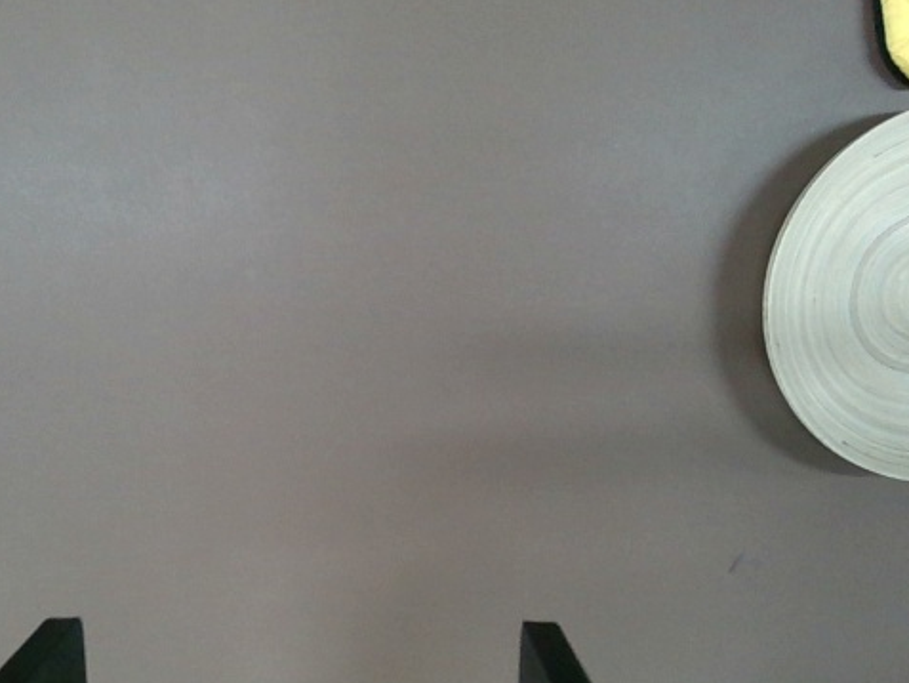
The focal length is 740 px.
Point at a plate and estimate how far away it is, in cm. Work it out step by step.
Position in the image: (858, 300)
Edges: (858, 140), (858, 464)
Span in pixels = 464 - 140 = 324 px
True span ~ 25.5 cm
Depth = focal length * true span / span in pixels = 740 * 25.5 / 324 = 58.2 cm
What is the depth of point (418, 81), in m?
0.585
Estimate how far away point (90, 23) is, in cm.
57.9
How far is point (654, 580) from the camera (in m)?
0.659
